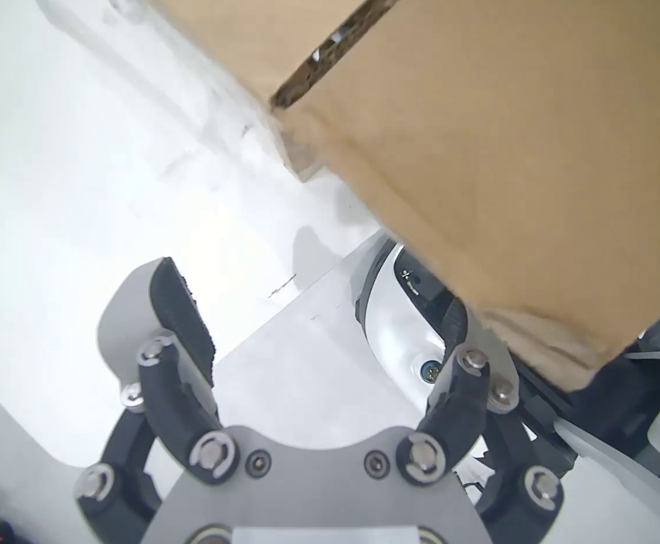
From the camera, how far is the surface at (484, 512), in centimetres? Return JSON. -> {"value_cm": 6.5}
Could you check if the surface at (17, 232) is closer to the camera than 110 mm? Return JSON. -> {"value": false}
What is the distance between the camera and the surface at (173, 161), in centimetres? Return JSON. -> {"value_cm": 25.0}
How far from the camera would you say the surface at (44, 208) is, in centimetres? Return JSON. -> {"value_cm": 25.2}
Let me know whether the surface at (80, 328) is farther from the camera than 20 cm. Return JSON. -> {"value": true}
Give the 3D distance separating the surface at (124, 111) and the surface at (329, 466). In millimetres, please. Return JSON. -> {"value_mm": 327}
